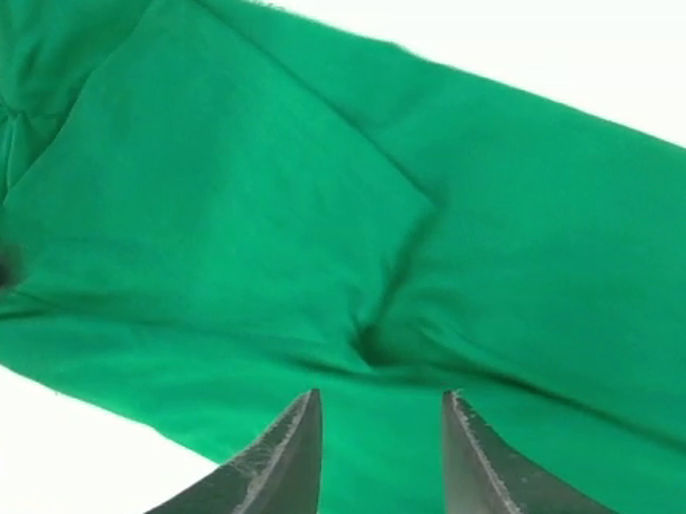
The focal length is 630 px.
Operator check: the green cloth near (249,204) left or right of TCP?
a) left
b) right
a
